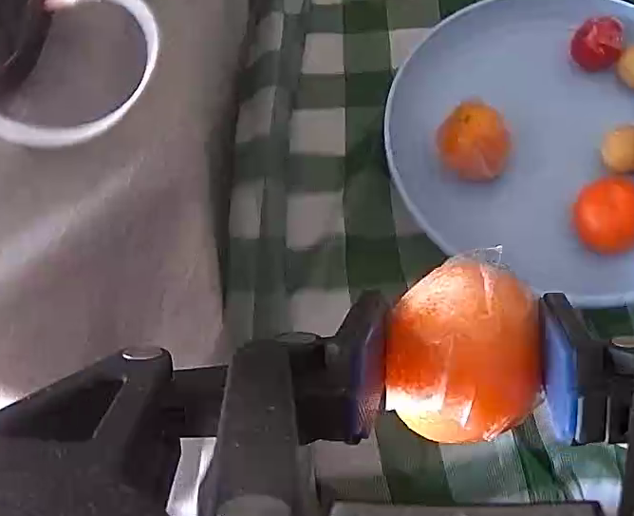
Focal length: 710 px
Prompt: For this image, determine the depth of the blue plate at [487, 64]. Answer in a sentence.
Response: It's 38 centimeters away.

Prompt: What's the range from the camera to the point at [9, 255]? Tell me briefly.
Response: Roughly 22 centimeters from the viewpoint.

